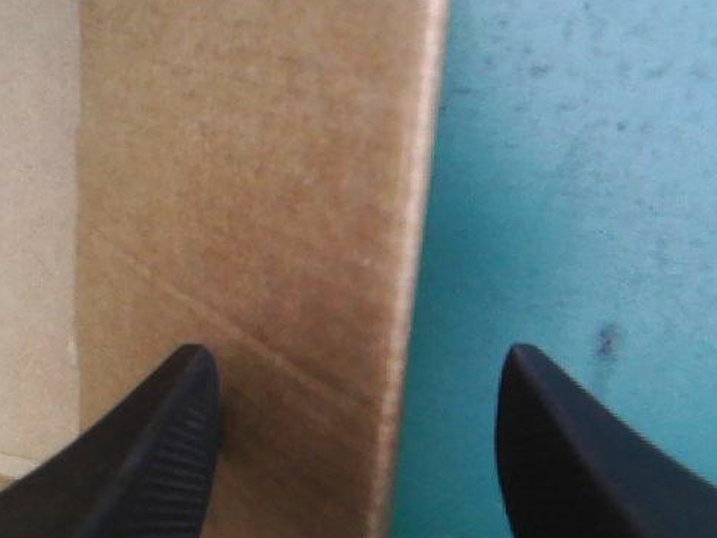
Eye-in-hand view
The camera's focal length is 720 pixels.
pixel column 233, row 179 distance to camera: 4.9 inches.
distance camera to pixel column 428, row 463: 8.5 inches.
extra camera distance pixel column 162, row 269 compared to pixel column 439, row 0: 2.7 inches.
camera-to-pixel column 453, row 299 distance: 8.0 inches.
measured depth of pixel column 656, row 62: 7.3 inches.
